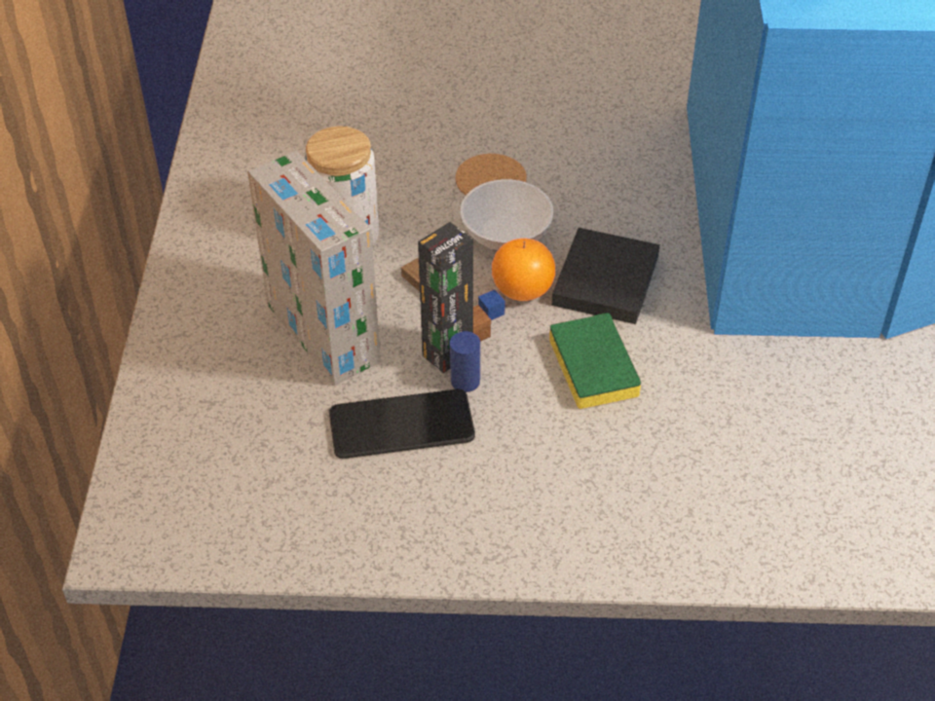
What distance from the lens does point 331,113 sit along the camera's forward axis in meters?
2.01

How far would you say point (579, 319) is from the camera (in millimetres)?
1712

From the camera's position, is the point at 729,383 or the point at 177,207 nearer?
the point at 729,383

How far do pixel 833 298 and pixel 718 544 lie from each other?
0.34 metres

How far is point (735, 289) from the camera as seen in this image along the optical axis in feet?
5.49

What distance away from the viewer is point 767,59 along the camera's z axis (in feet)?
4.72

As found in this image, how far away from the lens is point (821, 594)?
1.49 m

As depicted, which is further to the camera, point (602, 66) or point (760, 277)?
point (602, 66)

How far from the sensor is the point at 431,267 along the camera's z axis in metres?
1.58

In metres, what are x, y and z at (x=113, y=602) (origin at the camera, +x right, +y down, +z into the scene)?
(-0.364, 0.259, 1.513)

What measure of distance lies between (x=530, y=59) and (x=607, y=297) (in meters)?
0.50

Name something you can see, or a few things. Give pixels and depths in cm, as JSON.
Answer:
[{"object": "phone", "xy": [401, 424], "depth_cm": 163.0}, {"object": "coaster", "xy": [488, 170], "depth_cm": 192.3}]

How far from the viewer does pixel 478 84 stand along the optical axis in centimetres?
205.3

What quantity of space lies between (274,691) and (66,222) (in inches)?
31.00

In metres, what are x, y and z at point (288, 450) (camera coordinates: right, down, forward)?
(-0.196, 0.110, 1.616)

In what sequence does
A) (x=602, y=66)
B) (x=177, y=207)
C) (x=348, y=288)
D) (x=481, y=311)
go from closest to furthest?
(x=348, y=288) < (x=481, y=311) < (x=177, y=207) < (x=602, y=66)

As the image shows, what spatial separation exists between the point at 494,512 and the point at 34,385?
0.66 meters

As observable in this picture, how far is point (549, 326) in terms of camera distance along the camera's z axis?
5.601ft
